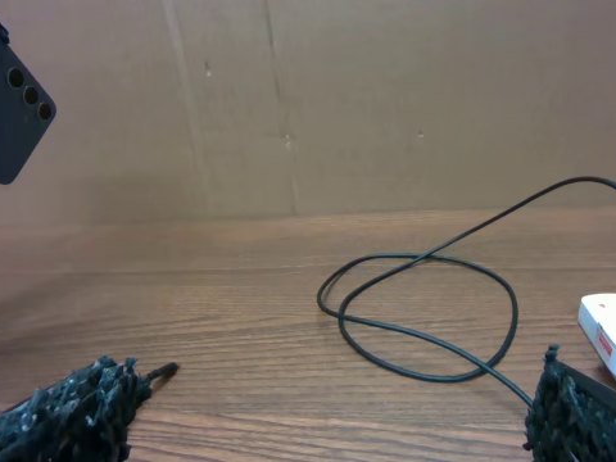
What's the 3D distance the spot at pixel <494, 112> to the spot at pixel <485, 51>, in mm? Roughly 79 millimetres.
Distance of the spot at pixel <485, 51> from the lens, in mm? Somewhere near 521 millimetres.
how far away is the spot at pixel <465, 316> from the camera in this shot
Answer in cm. Approximately 38.9 centimetres.
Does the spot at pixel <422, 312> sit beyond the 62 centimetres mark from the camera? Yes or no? no
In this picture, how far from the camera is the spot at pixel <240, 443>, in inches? It's roughly 11.8 inches from the lens.
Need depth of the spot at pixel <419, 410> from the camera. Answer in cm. I'd estimate 30.3 centimetres.
